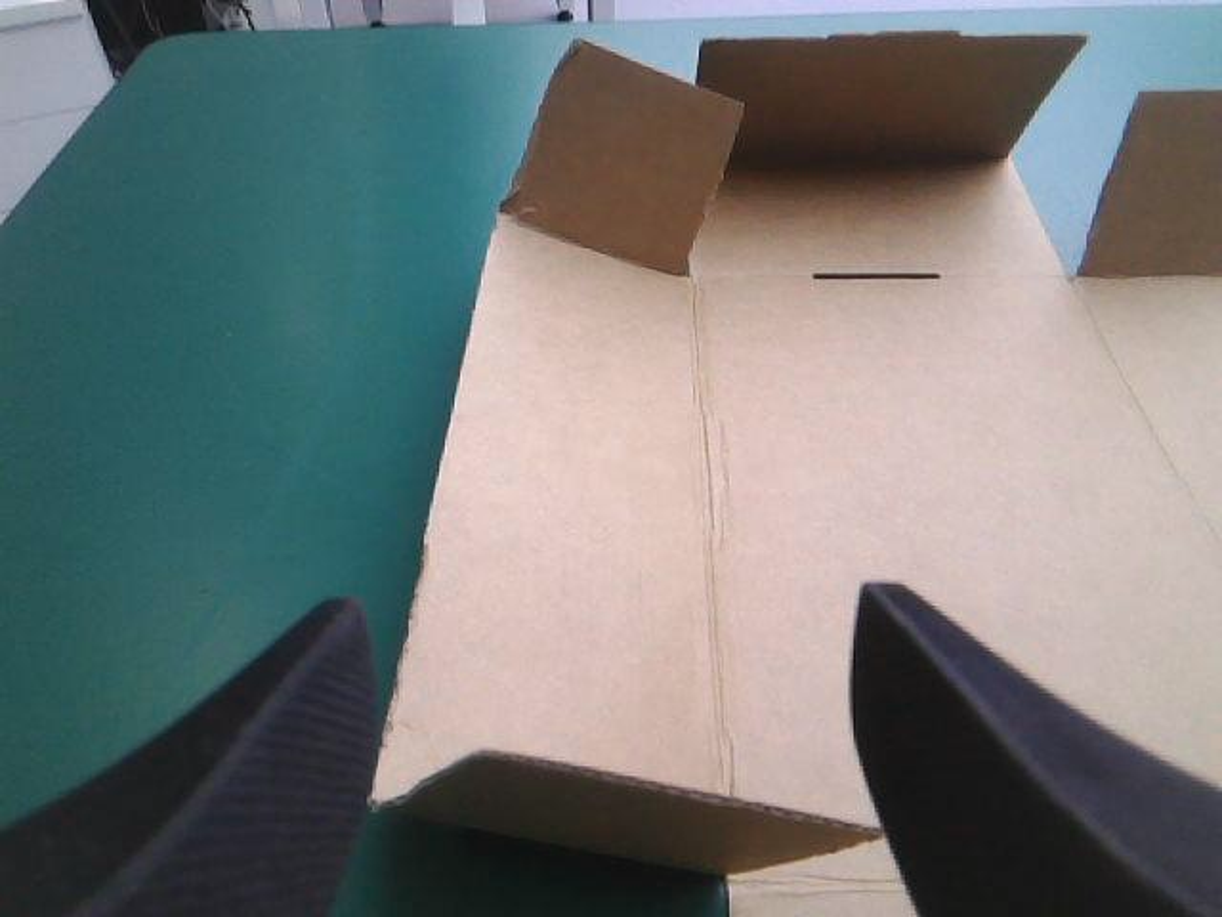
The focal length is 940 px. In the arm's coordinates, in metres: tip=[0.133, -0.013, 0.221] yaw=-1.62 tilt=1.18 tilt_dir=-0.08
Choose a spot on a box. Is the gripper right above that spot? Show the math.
Box: pixel (860, 480)
Going straight down, the gripper lands: below the image
Gap right in the image ≈ 0.106 m
Gap up in the image ≈ 0.173 m
Image right, in the arm's axes = (cos(yaw), sin(yaw)) = (cos(-1.62), sin(-1.62)) = (-0.049, -0.999)
Image up, in the arm's axes = (-sin(yaw), cos(yaw)) = (0.999, -0.049)
Move = gap right × image right + gap up × image up = 0.106 × (-0.049, -0.999) + 0.173 × (0.999, -0.049) = (0.168, -0.114) m
Goal = tip + move = (0.133, -0.013) + (0.168, -0.114) = (0.301, -0.127) m
Length of the move = √(0.168² + (-0.114)²) = 0.203 m
Lined up (within 0.02 m)? 0.203 ≥ 0.02, so no
